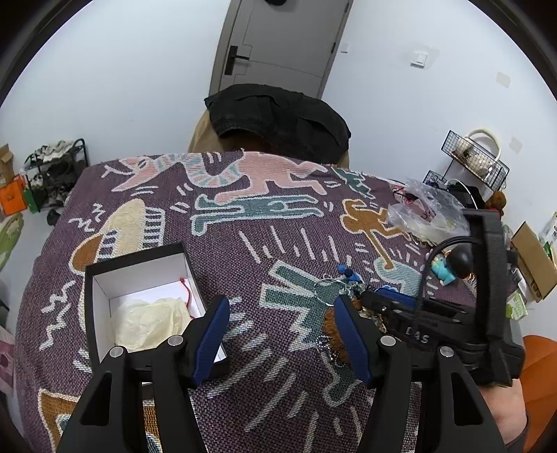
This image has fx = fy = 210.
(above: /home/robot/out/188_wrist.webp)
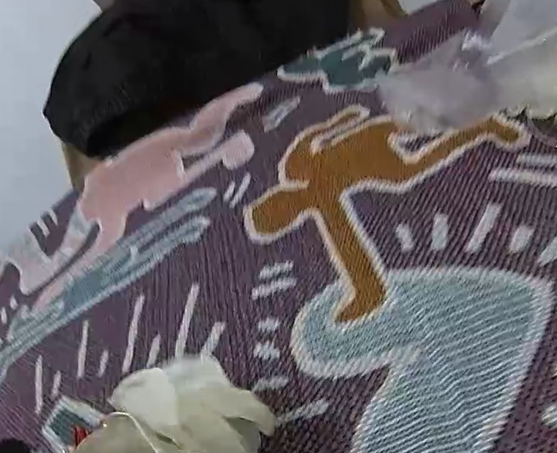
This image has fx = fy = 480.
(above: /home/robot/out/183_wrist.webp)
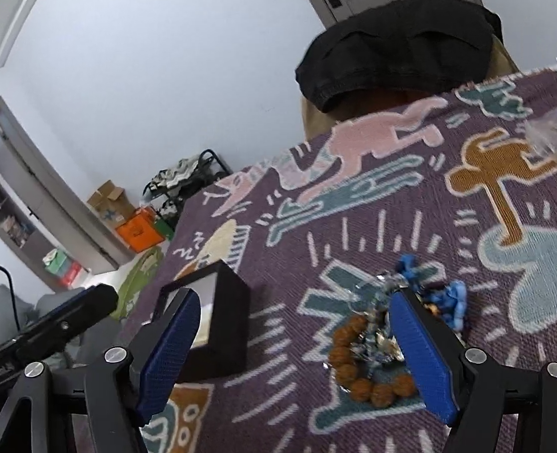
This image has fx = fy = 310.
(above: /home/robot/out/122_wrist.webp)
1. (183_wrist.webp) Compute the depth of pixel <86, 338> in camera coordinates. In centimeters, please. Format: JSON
{"value_cm": 29.6}
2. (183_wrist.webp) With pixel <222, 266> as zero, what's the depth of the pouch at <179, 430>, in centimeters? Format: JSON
{"value_cm": -14.0}
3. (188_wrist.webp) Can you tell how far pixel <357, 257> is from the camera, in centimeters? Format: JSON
{"value_cm": 31.6}
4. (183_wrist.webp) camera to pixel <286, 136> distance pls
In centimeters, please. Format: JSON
{"value_cm": 36.7}
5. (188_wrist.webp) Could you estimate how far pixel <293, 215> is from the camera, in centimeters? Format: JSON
{"value_cm": 34.8}
